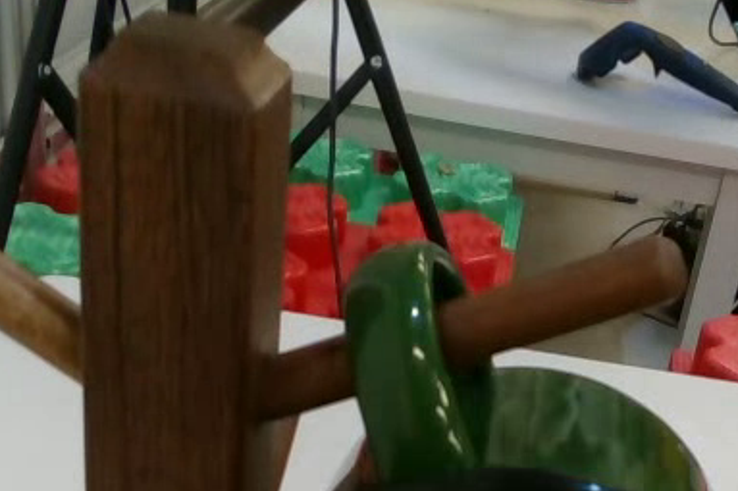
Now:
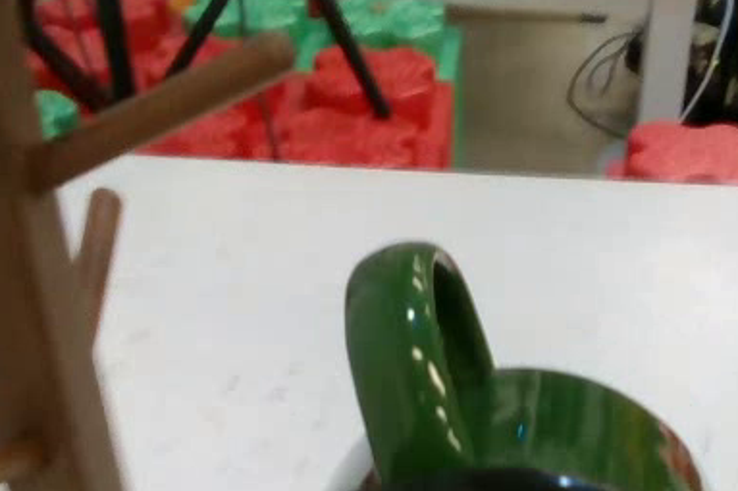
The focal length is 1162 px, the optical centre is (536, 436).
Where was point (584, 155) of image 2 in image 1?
[612, 336]
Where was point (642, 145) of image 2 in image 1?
[718, 339]
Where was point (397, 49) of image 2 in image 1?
[463, 212]
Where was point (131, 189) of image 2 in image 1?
hidden
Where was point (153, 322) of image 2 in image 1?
hidden
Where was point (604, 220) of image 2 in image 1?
[693, 420]
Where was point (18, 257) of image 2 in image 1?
out of view
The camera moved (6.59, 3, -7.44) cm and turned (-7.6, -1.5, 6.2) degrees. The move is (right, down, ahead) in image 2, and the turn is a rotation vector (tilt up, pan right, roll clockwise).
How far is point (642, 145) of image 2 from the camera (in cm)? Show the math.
In image 1: (718, 339)
Lens distortion: small
Corrected for the turn = (718, 339) rotated by (7.6, 1.5, -6.2) degrees = (733, 159)
Parallax in x = 733 - 642 = 91 px
Pixels from centre = 733 - 536 = 197 px
Depth = (focal length × move right - pixels from centre × move ahead) / parallax = (1162 × 6.59 - 197 × (-7.44)) / 91 = (7657.58 - (-1465.68)) / 91 = 9123.26 / 91 = 100.3 cm
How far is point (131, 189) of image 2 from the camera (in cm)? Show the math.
In image 1: hidden, so can't triangulate
Depth ≈ 81.9 cm
